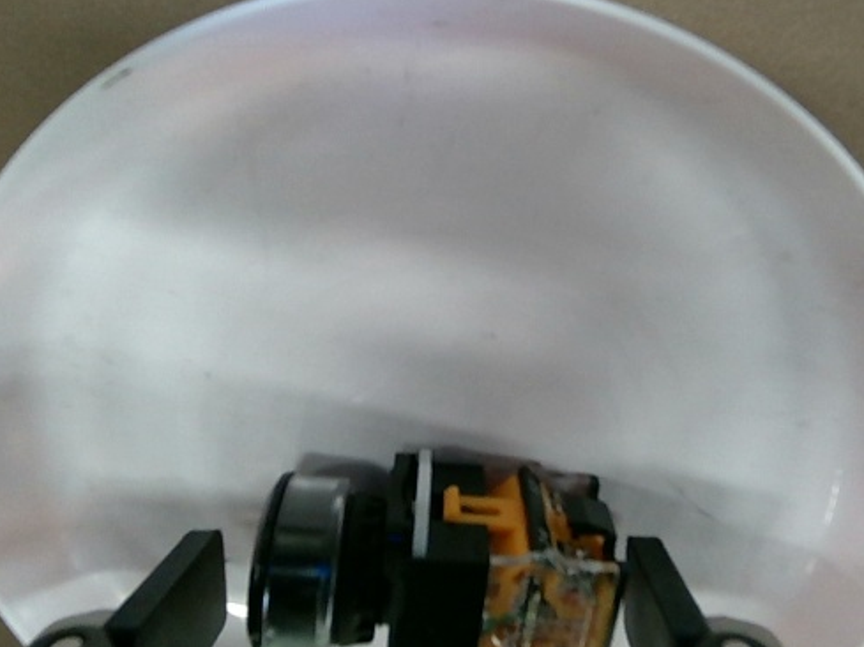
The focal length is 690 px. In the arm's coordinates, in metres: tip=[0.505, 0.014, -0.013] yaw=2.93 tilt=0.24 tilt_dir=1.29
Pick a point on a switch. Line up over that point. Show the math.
Switch: at (417, 608)
Where the gripper would land: (431, 552)
Offset right in the image ≈ 0.001 m
Offset up in the image ≈ 0.021 m, after correcting for the viewing angle (in raw pixels, the point is below the landing spot)
Image right, in the arm's axes = (cos(yaw), sin(yaw)) = (cos(2.93), sin(2.93)) = (-0.978, 0.210)
Image up, in the arm's axes = (-sin(yaw), cos(yaw)) = (-0.210, -0.978)
Move = offset right × image right + offset up × image up = 0.001 × (-0.978, 0.210) + 0.021 × (-0.210, -0.978) = (-0.005, -0.020) m
New position = tip + move = (0.505, 0.014) + (-0.005, -0.020) = (0.500, -0.006) m
Distance to move = √((-0.005)² + (-0.020)²) = 0.021 m
Lined up before moving (within 0.02 m)? 0.021 ≥ 0.02, so no
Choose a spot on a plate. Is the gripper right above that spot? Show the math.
Plate: at (437, 193)
Where the gripper would land: (431, 552)
Offset right in the image ≈ 0.004 m
Offset up in the image ≈ 0.089 m
Image right, in the arm's axes = (cos(yaw), sin(yaw)) = (cos(2.93), sin(2.93)) = (-0.978, 0.210)
Image up, in the arm's axes = (-sin(yaw), cos(yaw)) = (-0.210, -0.978)
Move = offset right × image right + offset up × image up = 0.004 × (-0.978, 0.210) + 0.089 × (-0.210, -0.978) = (-0.023, -0.086) m
New position = tip + move = (0.505, 0.014) + (-0.023, -0.086) = (0.482, -0.072) m
Distance to move = √((-0.023)² + (-0.086)²) = 0.089 m
Lined up (within 0.02 m)? 0.089 ≥ 0.02, so no
